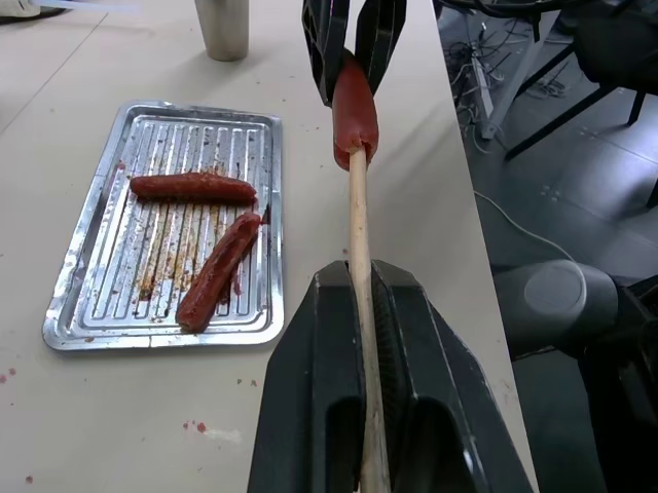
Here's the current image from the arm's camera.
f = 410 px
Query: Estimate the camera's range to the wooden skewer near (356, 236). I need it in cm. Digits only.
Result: 9.9
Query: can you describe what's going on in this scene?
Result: black gripper jaws are holding a wooden stick with a sausage on its end, and another black gripper is at the sausage. a ridged silver tray with two more sausages sits on a pale table. there's a dark floor with cables and a chair off to the right.
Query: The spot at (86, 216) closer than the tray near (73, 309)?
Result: no
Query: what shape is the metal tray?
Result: it's a rectangle with rounded corners.
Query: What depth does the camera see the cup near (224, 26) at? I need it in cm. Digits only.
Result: 39.4
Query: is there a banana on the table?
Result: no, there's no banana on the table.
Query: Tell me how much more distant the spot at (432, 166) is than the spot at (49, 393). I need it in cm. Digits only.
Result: 13.5
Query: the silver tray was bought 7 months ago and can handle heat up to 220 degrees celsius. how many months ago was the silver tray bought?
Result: 7 months ago
